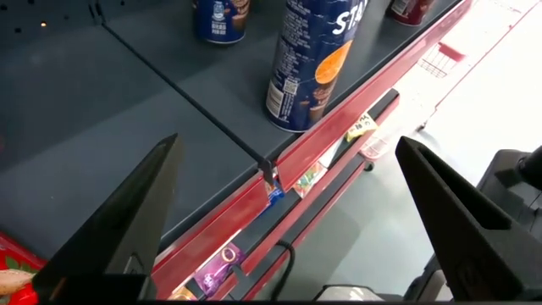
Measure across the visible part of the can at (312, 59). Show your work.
Physical size: about 6.0 cm
Opposite edges: (277, 46), (339, 70)
Apparent size = sqrt((339 - 277)^2 + (70 - 46)^2) = 66 px
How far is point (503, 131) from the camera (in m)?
1.667
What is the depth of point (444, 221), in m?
0.096
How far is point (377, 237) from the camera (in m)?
1.295
